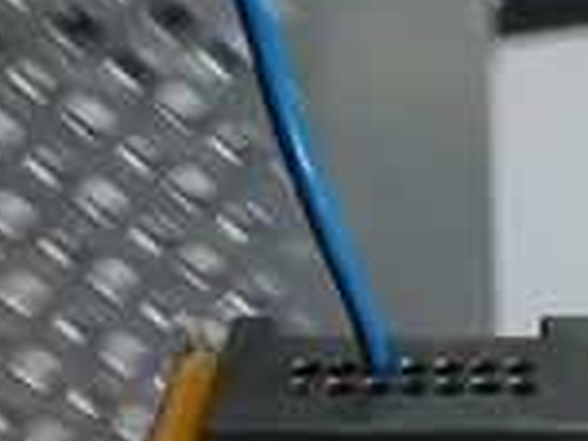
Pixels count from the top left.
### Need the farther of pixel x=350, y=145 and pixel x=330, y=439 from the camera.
pixel x=350, y=145

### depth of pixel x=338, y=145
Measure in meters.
0.27

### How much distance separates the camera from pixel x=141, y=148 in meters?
0.26

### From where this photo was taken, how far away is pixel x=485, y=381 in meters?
0.11

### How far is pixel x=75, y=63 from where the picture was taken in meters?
0.26

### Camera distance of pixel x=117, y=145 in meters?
0.26

